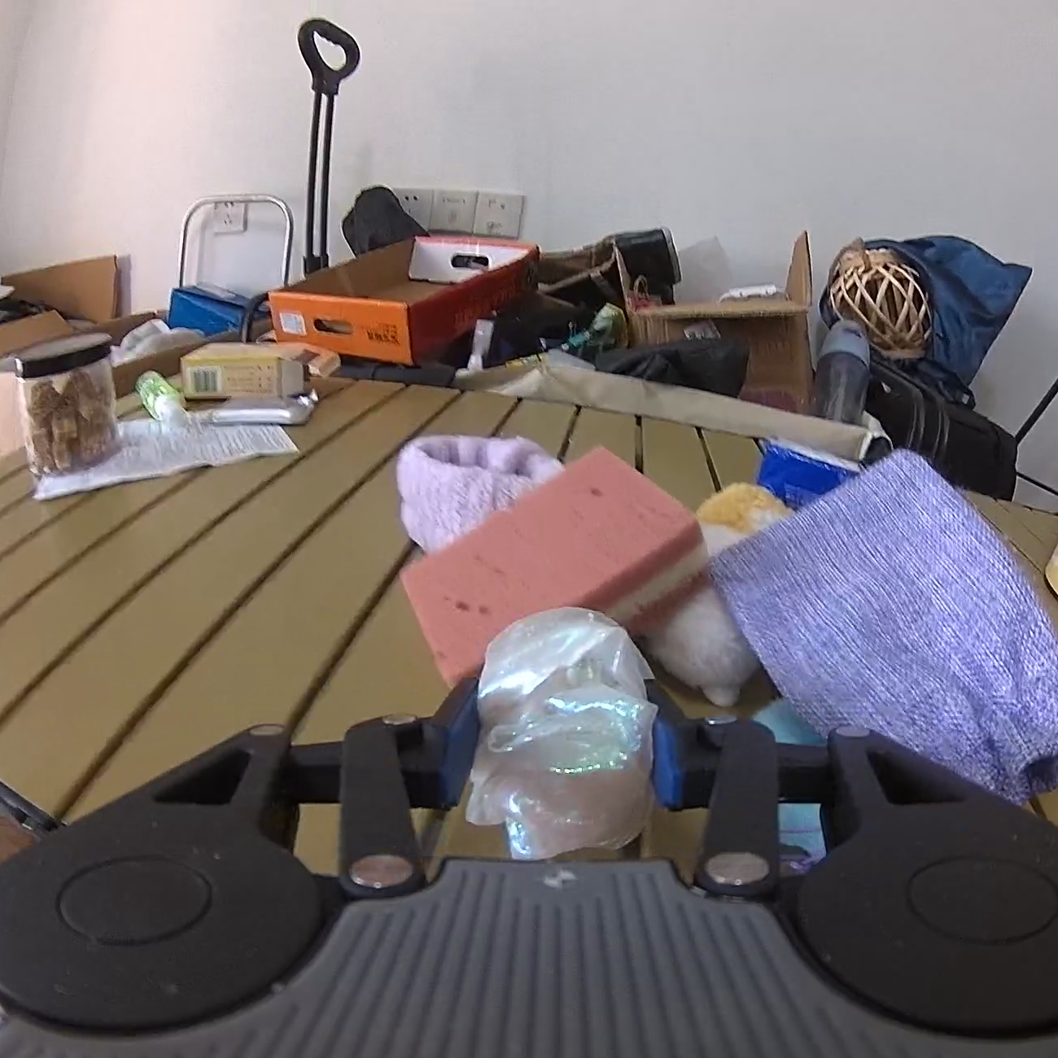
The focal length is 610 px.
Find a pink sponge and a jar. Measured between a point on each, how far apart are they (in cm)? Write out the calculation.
Pink sponge: pixel (595, 538), depth ≈ 21.1 cm
Jar: pixel (66, 376), depth ≈ 31.9 cm
Difference across the image ≈ 39.1 cm
Depth difference = 31.9 - 21.1 = 10.8 cm
Straight-line distance = √(difference across the image² + depth difference²) = √(39.1² + 10.8²) = 40.6 cm
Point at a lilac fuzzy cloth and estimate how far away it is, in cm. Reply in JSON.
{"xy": [884, 608], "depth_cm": 17.9}
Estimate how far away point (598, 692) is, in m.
0.128
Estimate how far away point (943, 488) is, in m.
0.192
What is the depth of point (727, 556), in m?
0.219
